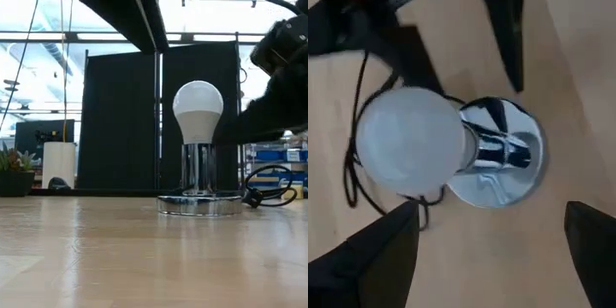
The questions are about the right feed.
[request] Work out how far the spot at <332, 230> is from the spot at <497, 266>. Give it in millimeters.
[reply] Around 208mm
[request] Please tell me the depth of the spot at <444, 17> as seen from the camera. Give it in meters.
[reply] Around 0.317m
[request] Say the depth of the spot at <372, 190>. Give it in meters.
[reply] Around 0.350m
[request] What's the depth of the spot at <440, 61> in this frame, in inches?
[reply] Around 12.4in
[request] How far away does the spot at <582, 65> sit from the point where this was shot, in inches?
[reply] Around 10.0in
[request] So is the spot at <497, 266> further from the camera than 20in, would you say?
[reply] No
